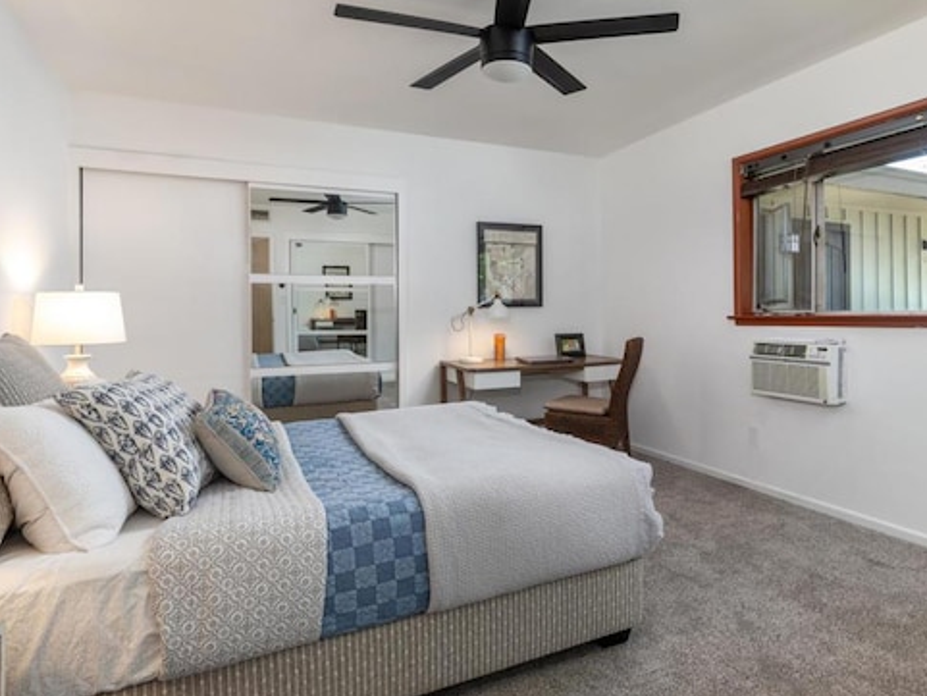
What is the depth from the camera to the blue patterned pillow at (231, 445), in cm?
171.5
